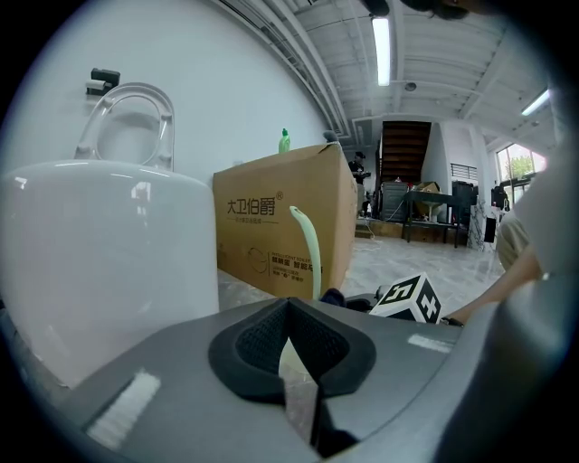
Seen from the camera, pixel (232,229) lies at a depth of seven hundred twenty-one millimetres.
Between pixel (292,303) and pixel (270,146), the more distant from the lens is pixel (270,146).
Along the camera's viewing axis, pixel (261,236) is six hundred thirteen millimetres out.
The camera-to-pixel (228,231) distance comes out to seven hundred forty-eight millimetres.
